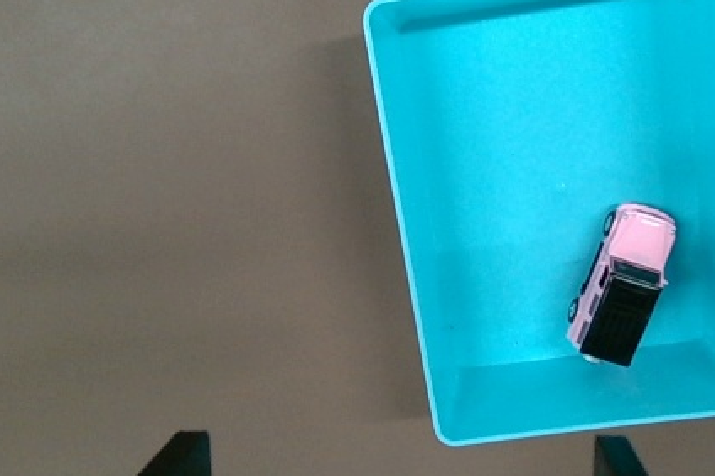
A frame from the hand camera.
How wide should I open the fingers to get around the pink jeep toy? Reply in plain English.
Answer: Around 57 mm across.
How far does the pink jeep toy extend at its longest? Reply in plain English.
Answer: 128 mm.
Let me know the depth of the pink jeep toy. Reply in plain English.
Answer: Roughly 496 mm.
what depth is the turquoise bin at
Reply in plain English.
Answer: Somewhere near 516 mm.
